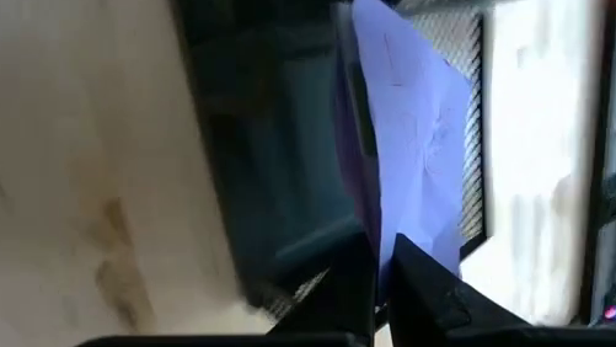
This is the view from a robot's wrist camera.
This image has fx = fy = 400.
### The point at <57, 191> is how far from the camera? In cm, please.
11.9 centimeters

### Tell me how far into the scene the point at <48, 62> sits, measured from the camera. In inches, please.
4.5 inches

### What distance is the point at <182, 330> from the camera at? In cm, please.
14.9 centimeters

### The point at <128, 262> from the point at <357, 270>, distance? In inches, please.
3.5 inches

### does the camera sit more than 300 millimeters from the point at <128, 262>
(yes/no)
no

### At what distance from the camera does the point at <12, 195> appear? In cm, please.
11.3 centimeters

